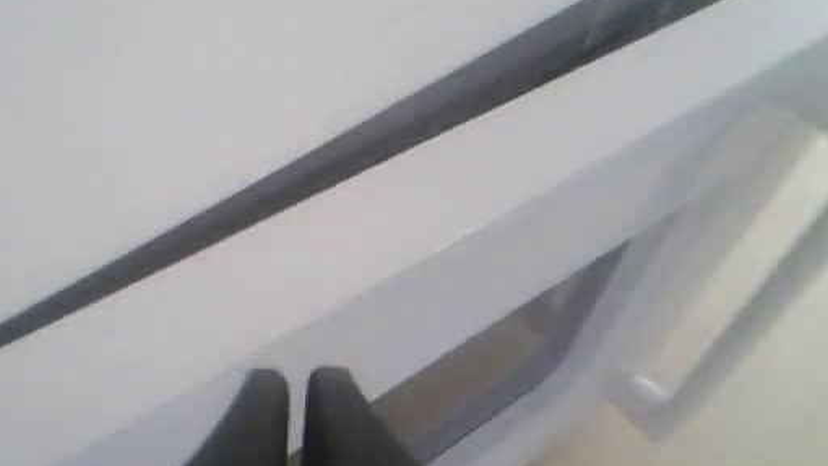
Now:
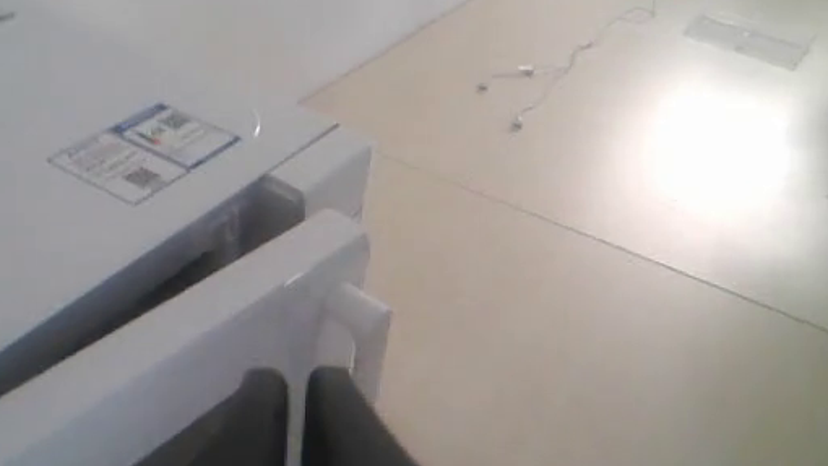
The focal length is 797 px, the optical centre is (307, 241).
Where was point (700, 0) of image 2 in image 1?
out of view
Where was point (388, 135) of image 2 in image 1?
out of view
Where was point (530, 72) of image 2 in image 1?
out of view
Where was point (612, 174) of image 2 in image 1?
out of view
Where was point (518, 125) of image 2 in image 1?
out of view
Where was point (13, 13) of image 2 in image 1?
out of view
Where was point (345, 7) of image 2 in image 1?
out of view
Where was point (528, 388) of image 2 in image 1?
out of view
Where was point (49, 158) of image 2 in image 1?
out of view
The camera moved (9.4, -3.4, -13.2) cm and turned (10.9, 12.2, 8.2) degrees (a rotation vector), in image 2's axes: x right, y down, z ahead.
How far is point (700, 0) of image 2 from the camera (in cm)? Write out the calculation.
Same point in image 1: out of view, so can't triangulate
Estimated depth ≈ 150.4 cm
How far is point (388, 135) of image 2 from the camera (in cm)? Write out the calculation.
Same point in image 1: out of view, so can't triangulate
Estimated depth ≈ 101.4 cm
